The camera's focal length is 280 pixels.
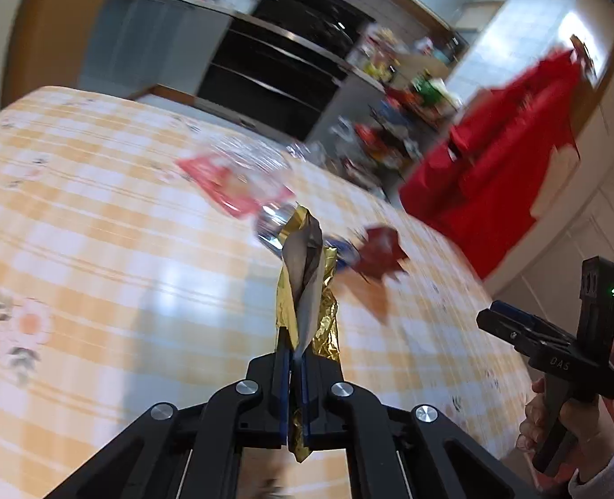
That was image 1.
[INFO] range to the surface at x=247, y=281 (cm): 24.6
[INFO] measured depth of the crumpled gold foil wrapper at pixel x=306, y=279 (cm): 11.1
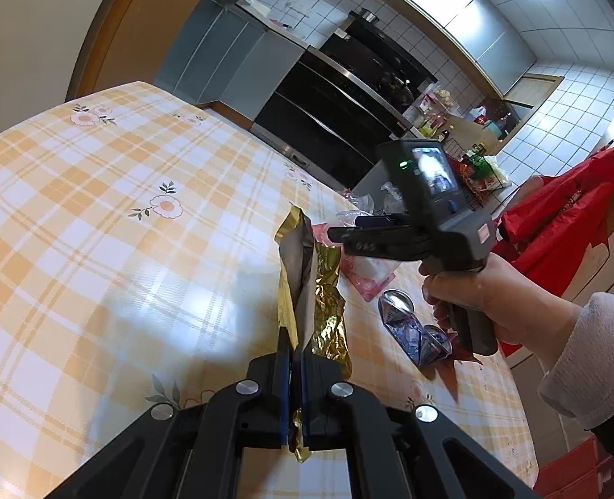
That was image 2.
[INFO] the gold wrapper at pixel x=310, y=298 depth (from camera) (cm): 11.1
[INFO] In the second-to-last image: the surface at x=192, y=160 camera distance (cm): 33.4
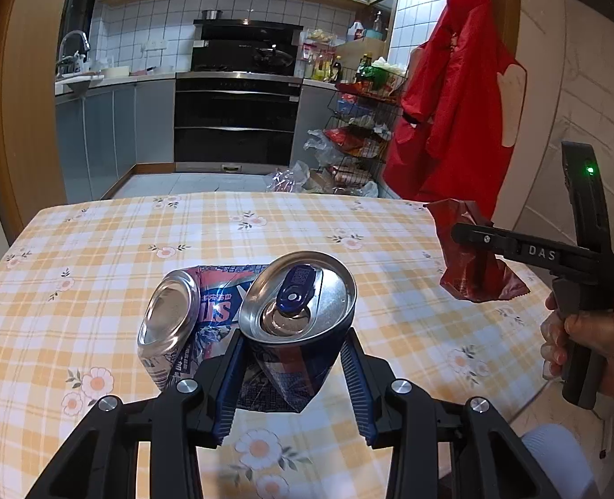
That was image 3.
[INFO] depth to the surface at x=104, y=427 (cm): 4.7
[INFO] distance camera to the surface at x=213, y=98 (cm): 165.9
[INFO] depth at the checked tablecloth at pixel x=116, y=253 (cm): 35.1
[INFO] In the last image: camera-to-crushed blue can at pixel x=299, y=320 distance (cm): 10.7
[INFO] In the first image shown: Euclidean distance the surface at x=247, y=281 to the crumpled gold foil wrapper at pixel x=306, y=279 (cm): 14.6
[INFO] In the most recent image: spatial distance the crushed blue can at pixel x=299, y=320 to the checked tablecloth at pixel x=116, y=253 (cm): 38.0
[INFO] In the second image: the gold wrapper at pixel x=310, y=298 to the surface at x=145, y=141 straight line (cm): 27.7
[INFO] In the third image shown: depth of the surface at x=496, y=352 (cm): 31.6
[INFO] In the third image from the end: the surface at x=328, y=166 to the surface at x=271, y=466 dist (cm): 150.2
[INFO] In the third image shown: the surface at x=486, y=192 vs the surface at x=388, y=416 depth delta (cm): 64.7
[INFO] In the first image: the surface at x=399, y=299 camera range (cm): 36.6
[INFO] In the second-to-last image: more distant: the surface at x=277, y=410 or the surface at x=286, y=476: surface at x=286, y=476
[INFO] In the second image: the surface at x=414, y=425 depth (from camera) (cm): 5.7
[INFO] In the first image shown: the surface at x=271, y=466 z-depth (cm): 14.0
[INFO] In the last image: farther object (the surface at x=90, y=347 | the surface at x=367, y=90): surface at x=367, y=90
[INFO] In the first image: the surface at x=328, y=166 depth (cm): 150.2
